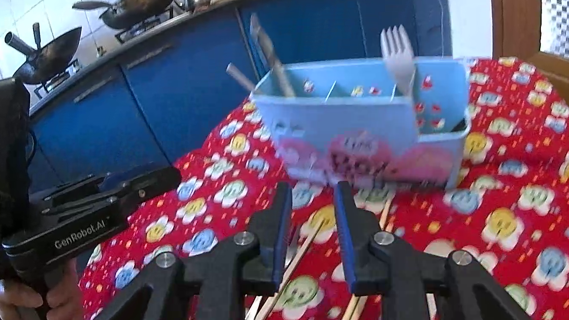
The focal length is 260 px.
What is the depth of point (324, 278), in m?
0.177
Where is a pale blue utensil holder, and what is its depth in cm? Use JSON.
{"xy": [349, 126], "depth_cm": 20.6}
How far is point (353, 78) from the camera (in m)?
0.250
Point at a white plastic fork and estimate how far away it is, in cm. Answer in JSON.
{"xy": [396, 47], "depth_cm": 21.5}
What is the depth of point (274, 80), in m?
0.271
